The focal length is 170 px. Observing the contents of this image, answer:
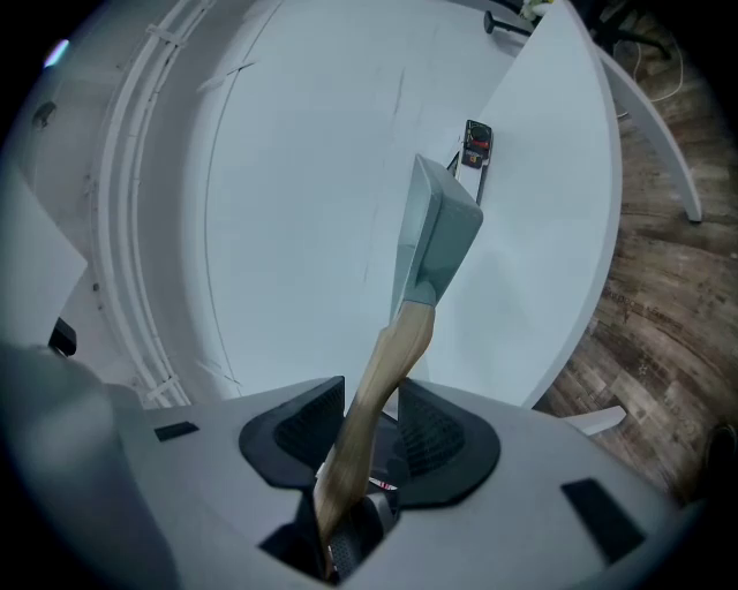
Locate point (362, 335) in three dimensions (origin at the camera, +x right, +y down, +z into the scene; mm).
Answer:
(-30, 222, 906)

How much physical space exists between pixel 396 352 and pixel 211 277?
1.468m

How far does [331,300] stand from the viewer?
869 mm

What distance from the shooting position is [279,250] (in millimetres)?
830

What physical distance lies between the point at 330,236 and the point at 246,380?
1.588 metres

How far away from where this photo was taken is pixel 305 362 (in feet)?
3.500

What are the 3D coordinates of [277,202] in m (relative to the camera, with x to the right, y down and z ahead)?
(-0.449, -0.454, 0.744)

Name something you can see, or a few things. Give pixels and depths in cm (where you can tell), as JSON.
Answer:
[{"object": "stove", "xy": [475, 143]}, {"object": "handle", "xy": [386, 370], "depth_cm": 9.9}]

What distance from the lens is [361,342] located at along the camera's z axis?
92.4cm

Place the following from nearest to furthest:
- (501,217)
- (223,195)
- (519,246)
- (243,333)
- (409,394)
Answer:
(409,394) → (519,246) → (501,217) → (223,195) → (243,333)

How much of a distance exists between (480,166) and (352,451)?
57.8cm

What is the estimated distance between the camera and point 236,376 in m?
1.370

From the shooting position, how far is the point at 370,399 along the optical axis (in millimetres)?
98

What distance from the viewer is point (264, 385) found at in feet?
4.260

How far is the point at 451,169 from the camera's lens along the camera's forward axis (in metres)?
0.456

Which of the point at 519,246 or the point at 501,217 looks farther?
the point at 501,217

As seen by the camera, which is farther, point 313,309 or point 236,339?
point 236,339

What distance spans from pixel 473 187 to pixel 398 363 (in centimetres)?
49.1
